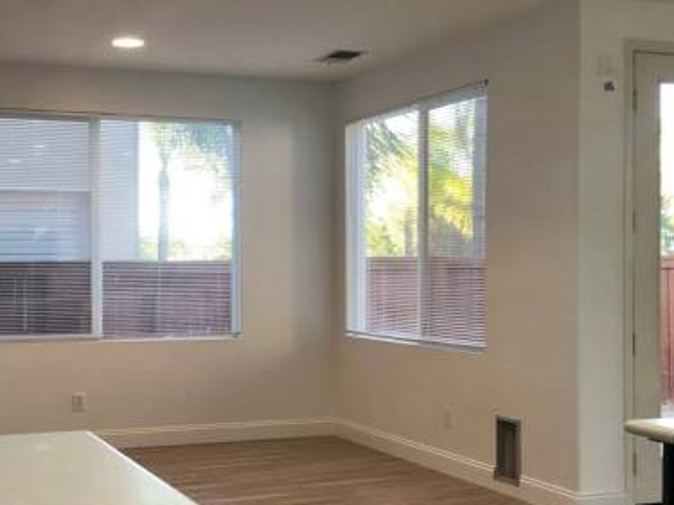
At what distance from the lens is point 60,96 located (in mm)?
6937

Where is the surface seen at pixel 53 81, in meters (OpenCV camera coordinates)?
(-1.72, -1.03, 6.91)

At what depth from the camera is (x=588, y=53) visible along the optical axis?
5031mm

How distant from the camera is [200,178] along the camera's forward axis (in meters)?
7.36

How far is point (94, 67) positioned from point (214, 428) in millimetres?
2385

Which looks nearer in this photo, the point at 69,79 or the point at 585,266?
the point at 585,266

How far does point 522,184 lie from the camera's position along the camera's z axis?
5.49 metres

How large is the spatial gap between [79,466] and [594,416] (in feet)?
11.3

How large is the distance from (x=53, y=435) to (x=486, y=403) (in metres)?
3.68

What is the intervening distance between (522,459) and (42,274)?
10.6 ft

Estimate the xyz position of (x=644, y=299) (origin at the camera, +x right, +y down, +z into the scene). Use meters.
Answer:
(1.41, 0.22, 5.21)

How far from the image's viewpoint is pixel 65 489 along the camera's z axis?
1.81 meters

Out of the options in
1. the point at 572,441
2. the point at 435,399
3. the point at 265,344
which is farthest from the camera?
the point at 265,344

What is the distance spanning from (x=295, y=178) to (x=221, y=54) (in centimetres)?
127

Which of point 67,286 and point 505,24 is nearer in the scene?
point 505,24

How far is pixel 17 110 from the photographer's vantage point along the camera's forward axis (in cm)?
686

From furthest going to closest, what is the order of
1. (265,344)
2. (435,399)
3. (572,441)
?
1. (265,344)
2. (435,399)
3. (572,441)

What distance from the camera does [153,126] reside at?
285 inches

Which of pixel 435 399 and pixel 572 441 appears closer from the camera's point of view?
pixel 572 441

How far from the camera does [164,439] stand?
7137mm

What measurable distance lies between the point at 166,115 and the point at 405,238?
5.71ft

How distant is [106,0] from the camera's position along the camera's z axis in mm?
5114

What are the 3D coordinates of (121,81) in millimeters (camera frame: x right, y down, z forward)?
(-1337, -1056, 7068)
